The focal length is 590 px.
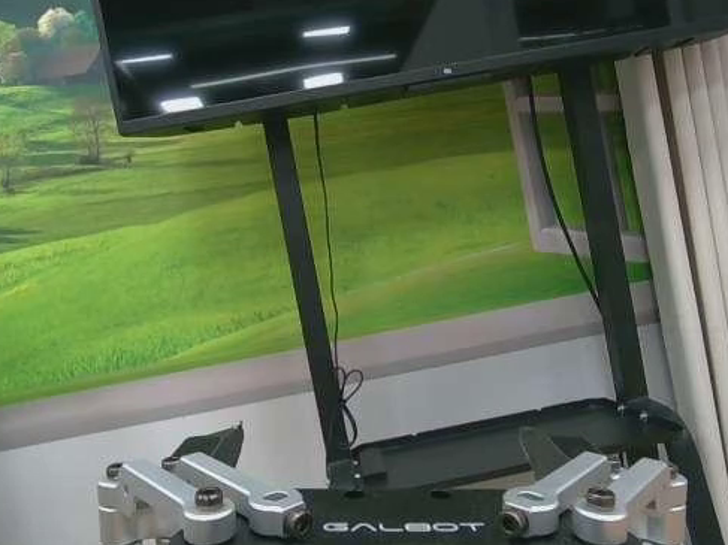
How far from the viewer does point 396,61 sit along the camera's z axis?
2.847 ft

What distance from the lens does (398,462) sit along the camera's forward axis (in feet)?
3.06

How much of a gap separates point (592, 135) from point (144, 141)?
2.638 ft

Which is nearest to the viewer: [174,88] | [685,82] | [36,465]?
[174,88]

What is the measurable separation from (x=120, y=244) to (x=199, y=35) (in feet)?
1.45

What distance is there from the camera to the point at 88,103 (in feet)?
3.62

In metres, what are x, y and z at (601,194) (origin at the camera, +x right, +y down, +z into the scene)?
(0.403, -0.131, 1.005)

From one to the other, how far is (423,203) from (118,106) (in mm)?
549

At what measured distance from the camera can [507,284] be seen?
111.5 cm

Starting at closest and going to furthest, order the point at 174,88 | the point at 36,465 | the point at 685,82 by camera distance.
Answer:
the point at 174,88
the point at 685,82
the point at 36,465

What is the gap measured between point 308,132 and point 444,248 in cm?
33.5

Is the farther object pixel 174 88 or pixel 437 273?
pixel 437 273

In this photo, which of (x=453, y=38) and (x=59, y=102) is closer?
(x=453, y=38)

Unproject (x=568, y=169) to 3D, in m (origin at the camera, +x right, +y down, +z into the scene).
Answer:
(0.386, -0.194, 1.122)

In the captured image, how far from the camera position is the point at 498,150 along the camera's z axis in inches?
44.09

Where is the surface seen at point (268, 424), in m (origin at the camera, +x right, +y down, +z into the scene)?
(-0.182, 0.291, 1.098)

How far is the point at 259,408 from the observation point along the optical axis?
3.602ft

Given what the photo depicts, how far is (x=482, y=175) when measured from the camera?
3.669 feet

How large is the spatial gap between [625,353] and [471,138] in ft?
1.57

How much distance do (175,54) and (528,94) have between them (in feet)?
2.10

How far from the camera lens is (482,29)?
0.88 metres

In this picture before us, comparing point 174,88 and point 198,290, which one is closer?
point 174,88

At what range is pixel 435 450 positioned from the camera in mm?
960
